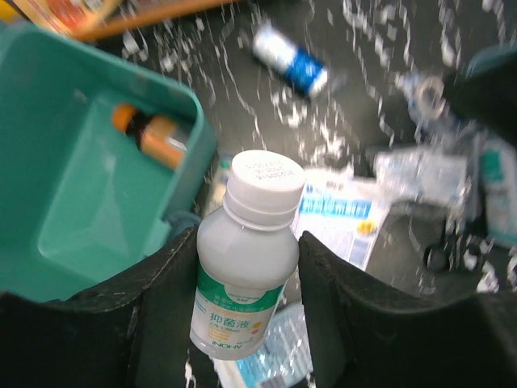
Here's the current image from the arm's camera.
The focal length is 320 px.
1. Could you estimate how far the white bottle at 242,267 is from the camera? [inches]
4.7
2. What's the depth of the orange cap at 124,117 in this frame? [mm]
310
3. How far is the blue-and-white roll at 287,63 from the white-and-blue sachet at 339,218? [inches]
6.5
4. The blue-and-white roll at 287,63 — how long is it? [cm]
8.6
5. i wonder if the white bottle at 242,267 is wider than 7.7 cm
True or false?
false
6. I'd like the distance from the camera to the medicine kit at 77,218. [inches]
13.7
